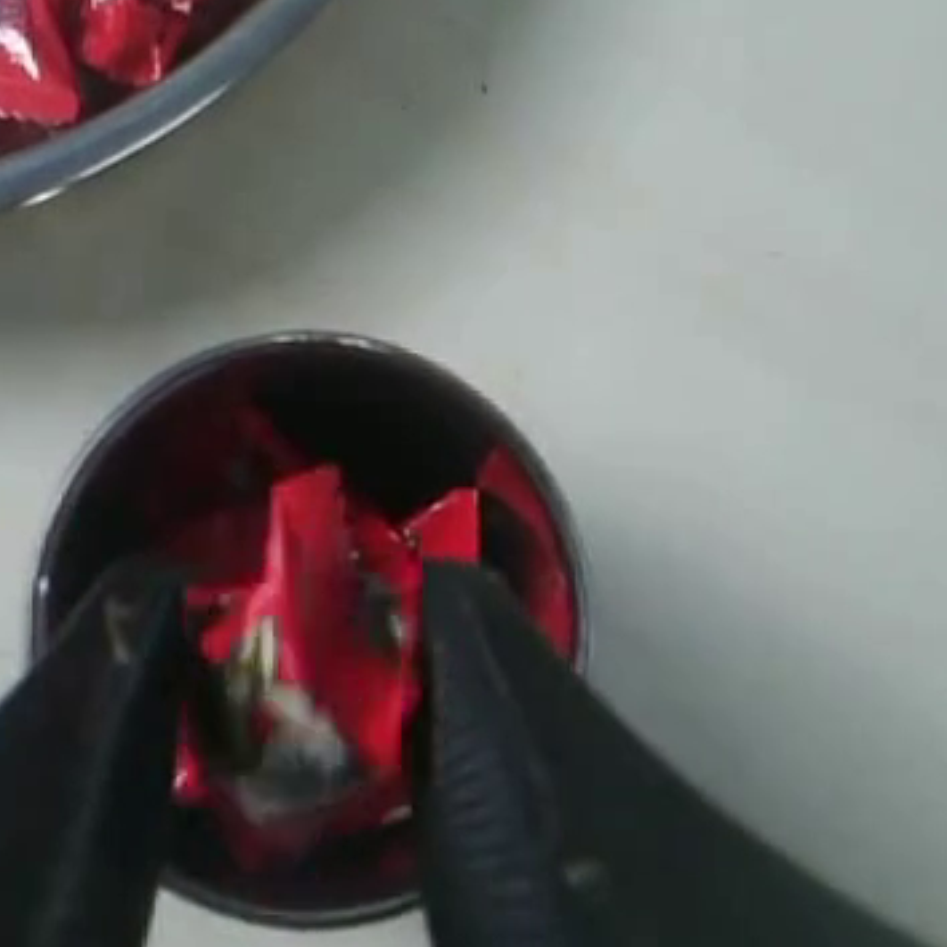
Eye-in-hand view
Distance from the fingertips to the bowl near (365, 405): 5.4 centimeters.
